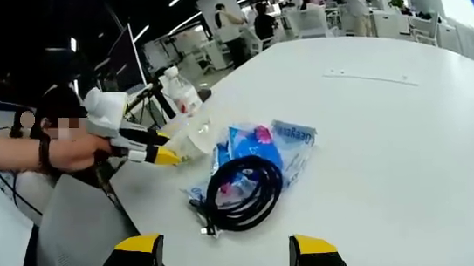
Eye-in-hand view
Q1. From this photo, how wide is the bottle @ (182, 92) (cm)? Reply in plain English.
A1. About 5.7 cm, judging by the image.

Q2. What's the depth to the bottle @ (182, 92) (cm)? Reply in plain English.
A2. The camera is 40.0 cm from the bottle @ (182, 92).

